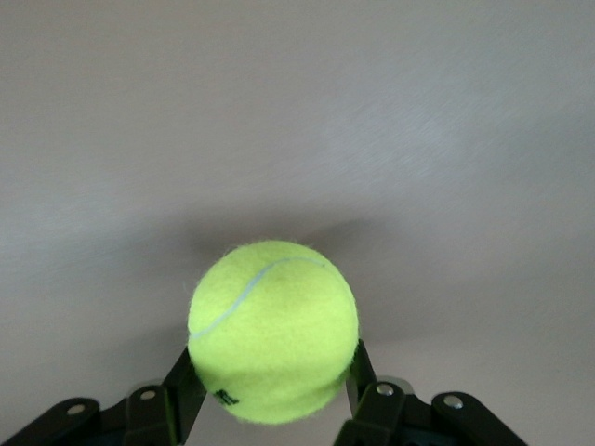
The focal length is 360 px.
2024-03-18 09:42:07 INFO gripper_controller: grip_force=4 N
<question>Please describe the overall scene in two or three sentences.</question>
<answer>A bright yellow-green tennis ball is positioned between two black gripper fingers at the lower part of the view. The background is a plain, smooth grey surface with soft shadows and a faint sheen.</answer>
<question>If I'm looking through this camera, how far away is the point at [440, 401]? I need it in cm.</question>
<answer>10.5</answer>
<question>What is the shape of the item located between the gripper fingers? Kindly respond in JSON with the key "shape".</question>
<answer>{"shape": "sphere"}</answer>
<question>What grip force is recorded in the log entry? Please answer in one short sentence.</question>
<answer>The recorded grip force is 4 N.</answer>
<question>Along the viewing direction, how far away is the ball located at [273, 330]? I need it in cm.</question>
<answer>11.6</answer>
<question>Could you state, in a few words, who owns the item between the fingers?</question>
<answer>The photo cannot show that.</answer>
